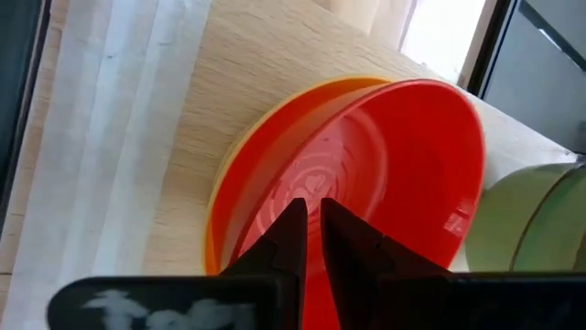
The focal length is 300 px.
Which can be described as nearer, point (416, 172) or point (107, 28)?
point (107, 28)

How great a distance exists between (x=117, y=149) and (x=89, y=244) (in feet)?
0.134

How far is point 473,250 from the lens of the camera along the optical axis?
19.9 centimetres

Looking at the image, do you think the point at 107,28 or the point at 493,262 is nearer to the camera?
the point at 107,28

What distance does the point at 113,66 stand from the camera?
4.40 inches

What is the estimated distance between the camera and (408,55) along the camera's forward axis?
0.362 metres

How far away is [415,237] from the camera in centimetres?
15.1

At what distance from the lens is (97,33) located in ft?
0.352

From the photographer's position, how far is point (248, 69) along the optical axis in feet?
0.439

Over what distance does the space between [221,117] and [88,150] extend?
0.174ft

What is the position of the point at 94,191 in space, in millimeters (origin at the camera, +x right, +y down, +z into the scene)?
(-78, 10, 118)

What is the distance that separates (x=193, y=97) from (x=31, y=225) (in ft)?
0.254

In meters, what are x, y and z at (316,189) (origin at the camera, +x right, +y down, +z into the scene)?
(0.012, 0.012, 0.149)

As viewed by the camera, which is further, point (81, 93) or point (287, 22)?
point (287, 22)

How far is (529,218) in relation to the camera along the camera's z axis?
168 mm

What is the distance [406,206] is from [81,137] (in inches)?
5.89

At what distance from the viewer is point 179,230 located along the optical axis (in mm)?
137
